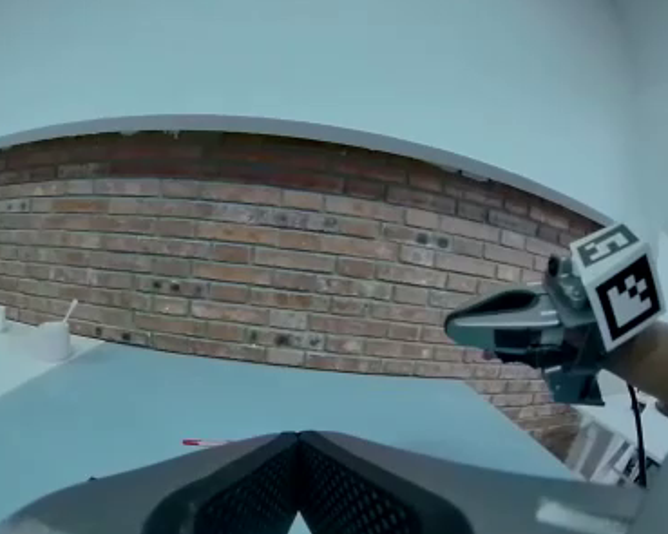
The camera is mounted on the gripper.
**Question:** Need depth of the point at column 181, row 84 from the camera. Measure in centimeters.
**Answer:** 54.7

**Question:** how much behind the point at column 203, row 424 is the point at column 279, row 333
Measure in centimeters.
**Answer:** 32.7

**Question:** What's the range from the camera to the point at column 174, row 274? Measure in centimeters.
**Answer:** 68.8

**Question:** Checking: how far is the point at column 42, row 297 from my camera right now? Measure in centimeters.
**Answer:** 59.9

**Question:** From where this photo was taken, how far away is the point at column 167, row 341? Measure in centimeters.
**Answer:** 69.0

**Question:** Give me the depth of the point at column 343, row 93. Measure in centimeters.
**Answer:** 61.7

